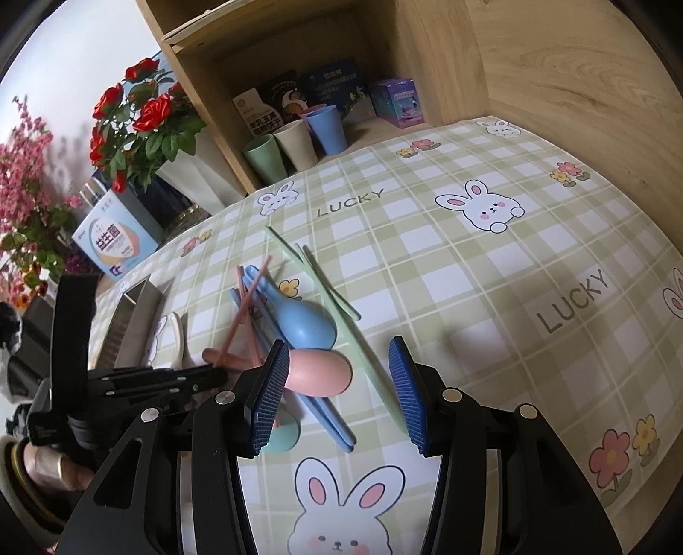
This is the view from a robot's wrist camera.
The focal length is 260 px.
> What's the range from the camera to the spot at column 319, row 205? Round it.
36 cm.
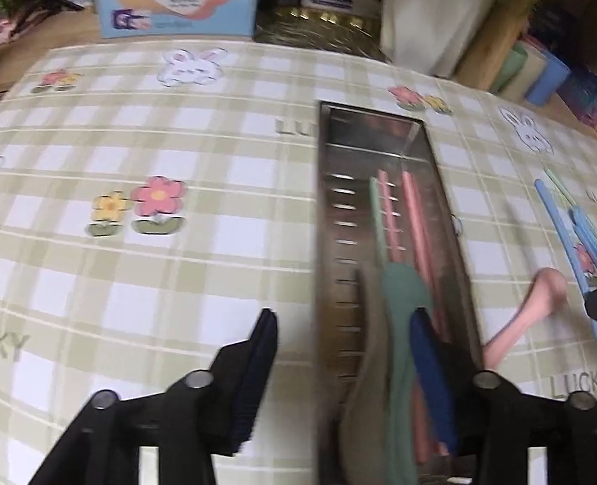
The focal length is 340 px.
> What's the range from the camera to the spot at column 363, row 468? Round it.
14 cm.
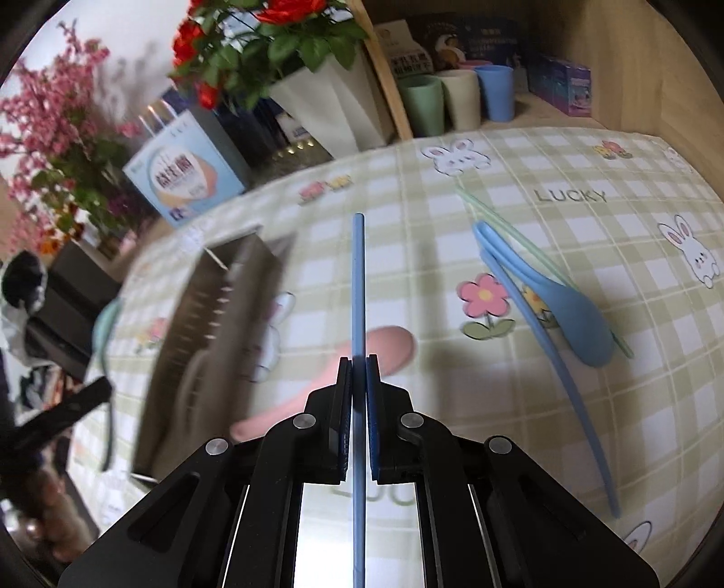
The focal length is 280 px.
> What's the range from the camera to the spot at column 232, row 245? Round it.
30 cm.
